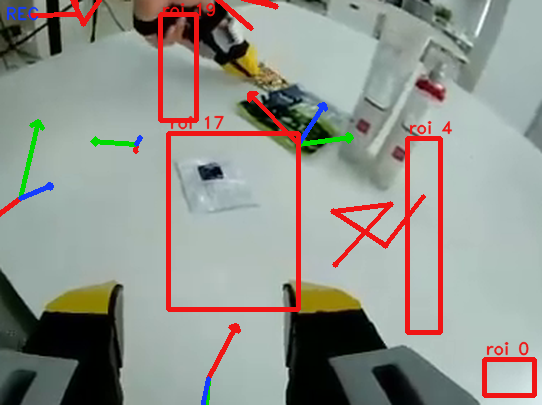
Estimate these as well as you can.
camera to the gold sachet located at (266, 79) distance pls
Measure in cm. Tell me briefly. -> It's 44.8 cm away.
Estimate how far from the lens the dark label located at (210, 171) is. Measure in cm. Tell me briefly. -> It's roughly 29.2 cm from the lens.
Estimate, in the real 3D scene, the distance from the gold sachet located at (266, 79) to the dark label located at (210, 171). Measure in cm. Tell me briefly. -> About 23.1 cm.
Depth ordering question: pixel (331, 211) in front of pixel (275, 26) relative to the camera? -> yes
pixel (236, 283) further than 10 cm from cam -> yes
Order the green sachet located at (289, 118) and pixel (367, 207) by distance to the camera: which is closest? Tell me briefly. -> Pixel (367, 207) sits closer.
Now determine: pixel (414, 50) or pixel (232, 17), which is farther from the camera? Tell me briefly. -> Probably pixel (232, 17).
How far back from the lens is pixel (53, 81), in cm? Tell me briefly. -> About 31.0 cm.
